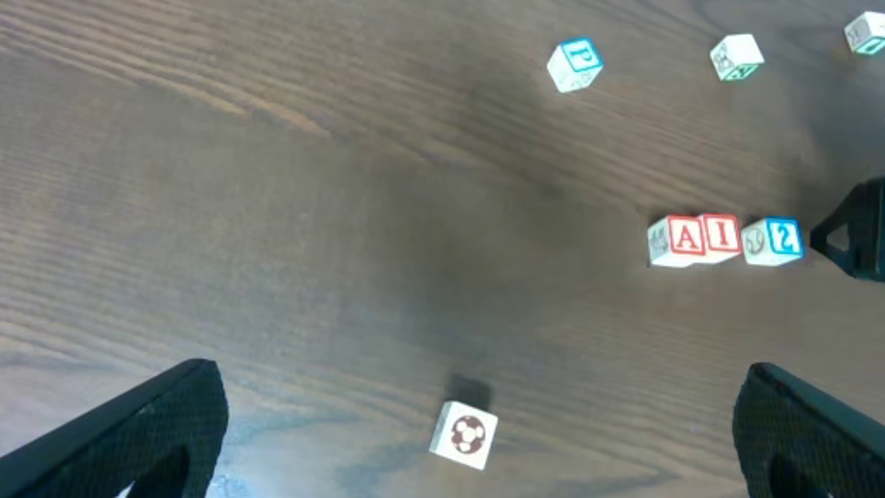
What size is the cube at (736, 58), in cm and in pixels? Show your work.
Actual span: about 4.1 cm
Edge pixels: (726, 37), (745, 77)
Apparent span = sqrt((745 - 726)^2 + (77 - 37)^2) = 44 px
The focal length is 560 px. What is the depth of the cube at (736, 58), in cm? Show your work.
Depth = focal length * actual span / apparent span = 560 * 4.1 / 44 = 52.2 cm
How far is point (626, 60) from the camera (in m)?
0.499
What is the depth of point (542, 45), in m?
0.484
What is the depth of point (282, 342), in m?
0.349
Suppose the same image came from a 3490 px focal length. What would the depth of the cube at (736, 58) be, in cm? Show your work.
Depth = focal length * actual span / apparent span = 3490 * 4.1 / 44 = 325.2 cm
